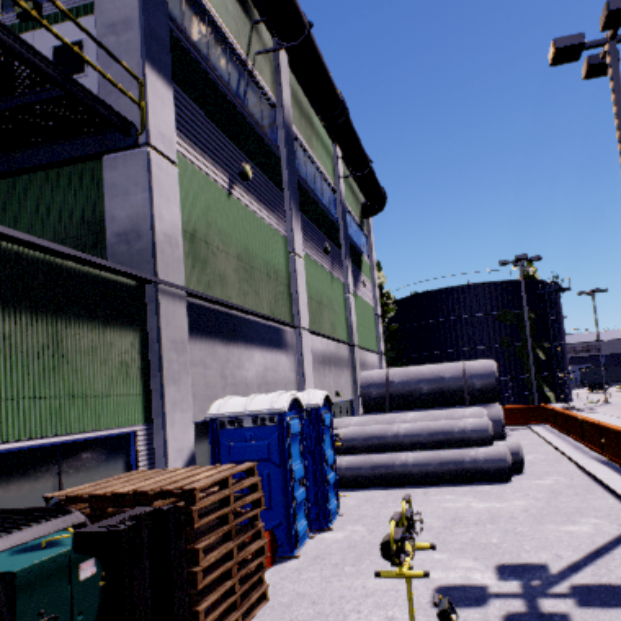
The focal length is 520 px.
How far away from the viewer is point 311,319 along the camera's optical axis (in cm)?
1906

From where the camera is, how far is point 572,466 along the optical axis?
50.0 ft

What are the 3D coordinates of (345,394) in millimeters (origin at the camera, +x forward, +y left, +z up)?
(22700, -1600, -3762)

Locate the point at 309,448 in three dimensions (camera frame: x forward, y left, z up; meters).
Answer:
(11.11, -0.01, -3.01)

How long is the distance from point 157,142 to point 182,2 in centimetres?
467

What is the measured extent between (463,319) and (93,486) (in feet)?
150

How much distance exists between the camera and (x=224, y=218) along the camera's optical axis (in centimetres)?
1308

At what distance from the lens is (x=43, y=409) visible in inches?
274

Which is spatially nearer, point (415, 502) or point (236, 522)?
point (236, 522)

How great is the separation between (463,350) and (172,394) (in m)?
42.9

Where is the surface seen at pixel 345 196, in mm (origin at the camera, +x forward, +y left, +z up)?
(27971, -1947, 5856)

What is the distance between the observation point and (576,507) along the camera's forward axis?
34.4ft

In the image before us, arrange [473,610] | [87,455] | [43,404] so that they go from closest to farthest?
[473,610]
[43,404]
[87,455]

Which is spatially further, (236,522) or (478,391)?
(478,391)

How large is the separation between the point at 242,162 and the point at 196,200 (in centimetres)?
333

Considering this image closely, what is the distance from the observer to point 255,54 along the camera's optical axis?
16.8 meters

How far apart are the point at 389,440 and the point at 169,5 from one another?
1229cm

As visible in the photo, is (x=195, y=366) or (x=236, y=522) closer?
(x=236, y=522)

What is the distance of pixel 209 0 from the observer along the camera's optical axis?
46.0ft

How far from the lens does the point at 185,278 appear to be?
10877mm

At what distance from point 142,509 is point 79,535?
514mm

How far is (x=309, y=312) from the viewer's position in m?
19.0

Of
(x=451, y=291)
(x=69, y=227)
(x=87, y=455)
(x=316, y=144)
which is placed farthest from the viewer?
(x=451, y=291)
